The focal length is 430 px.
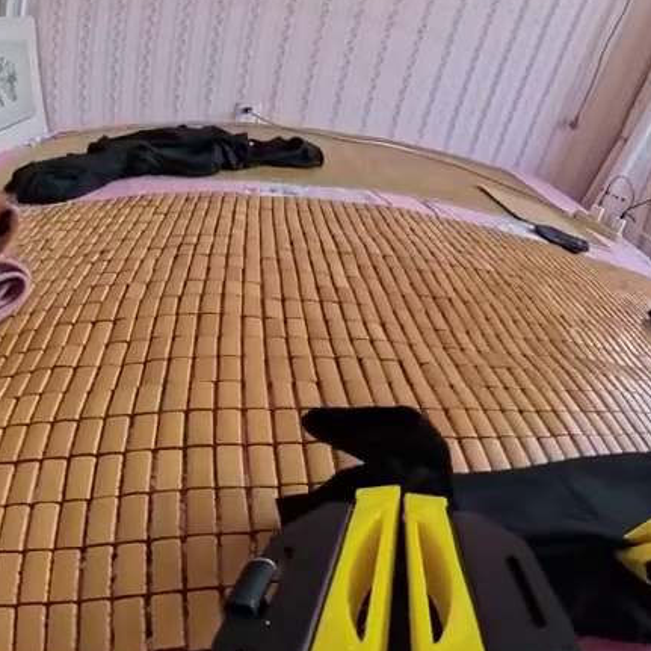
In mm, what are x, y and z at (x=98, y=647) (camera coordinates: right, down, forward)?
(-168, 193, 212)

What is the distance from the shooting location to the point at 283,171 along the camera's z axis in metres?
1.255

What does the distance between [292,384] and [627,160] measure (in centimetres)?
241.6

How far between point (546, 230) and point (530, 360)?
823 millimetres

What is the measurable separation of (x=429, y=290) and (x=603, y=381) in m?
0.322

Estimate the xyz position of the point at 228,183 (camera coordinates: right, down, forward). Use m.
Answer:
(-0.245, -0.366, 1.089)

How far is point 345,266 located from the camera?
0.738 metres

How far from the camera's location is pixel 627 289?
3.378 feet

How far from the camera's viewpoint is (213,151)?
116.4cm

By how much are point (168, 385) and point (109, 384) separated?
6.9 centimetres

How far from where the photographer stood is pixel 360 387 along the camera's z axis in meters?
0.469

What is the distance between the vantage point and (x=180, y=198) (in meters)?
0.953

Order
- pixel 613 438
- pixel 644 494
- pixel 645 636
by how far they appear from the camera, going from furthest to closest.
pixel 613 438
pixel 644 494
pixel 645 636

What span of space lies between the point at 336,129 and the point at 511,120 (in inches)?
35.54

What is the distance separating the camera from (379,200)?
112.1 cm

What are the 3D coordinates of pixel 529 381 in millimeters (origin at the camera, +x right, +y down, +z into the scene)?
(278, 64, 542)

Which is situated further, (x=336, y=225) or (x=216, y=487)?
(x=336, y=225)

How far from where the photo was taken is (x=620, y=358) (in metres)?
0.667

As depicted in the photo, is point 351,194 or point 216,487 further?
point 351,194

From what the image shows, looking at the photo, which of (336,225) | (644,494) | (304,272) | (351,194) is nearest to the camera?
(644,494)

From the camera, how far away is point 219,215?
0.871m

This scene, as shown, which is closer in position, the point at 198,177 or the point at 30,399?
the point at 30,399

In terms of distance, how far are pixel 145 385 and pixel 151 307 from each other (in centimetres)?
16.0
